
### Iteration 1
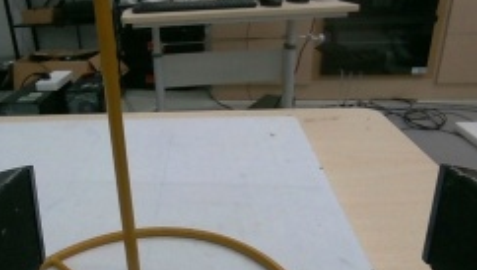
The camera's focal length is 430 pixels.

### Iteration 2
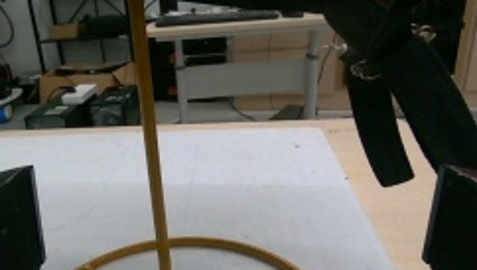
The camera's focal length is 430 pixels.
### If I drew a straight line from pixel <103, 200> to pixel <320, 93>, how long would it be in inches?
94.9 in.

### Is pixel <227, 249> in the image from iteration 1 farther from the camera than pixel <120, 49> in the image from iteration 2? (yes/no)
No.

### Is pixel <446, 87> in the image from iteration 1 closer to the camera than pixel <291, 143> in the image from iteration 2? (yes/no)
No.

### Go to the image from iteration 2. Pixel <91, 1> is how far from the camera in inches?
127.4 in.

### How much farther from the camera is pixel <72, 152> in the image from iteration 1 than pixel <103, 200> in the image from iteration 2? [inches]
2.0 in.

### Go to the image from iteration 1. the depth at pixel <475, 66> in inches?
103.3 in.

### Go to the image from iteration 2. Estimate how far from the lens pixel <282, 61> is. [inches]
78.6 in.

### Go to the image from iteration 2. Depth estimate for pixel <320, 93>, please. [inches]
104.1 in.

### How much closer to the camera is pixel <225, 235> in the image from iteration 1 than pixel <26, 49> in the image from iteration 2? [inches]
116.1 in.

